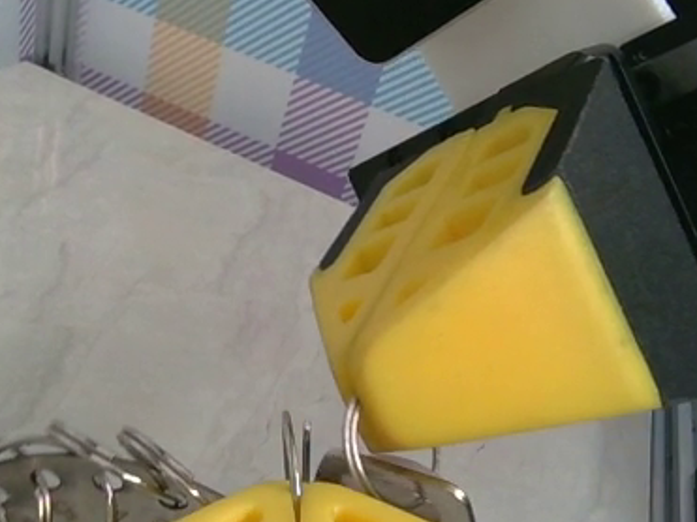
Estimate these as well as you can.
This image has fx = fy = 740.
[request] how much further is point x=481, y=42 than point x=508, y=94 from the cam
[mm] Answer in JSON.
[reply] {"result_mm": 27}
[request] point x=303, y=77 or point x=186, y=213 nearer to camera
Answer in JSON.
[reply] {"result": "point x=186, y=213"}
[request] Could you tell me how far apart point x=303, y=77 and point x=466, y=154 really are in mm? Answer in JSON.
[reply] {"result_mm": 664}
[request] Find which of point x=170, y=320 and point x=466, y=154 lies farther from the camera. Answer in JSON.
[reply] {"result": "point x=170, y=320"}
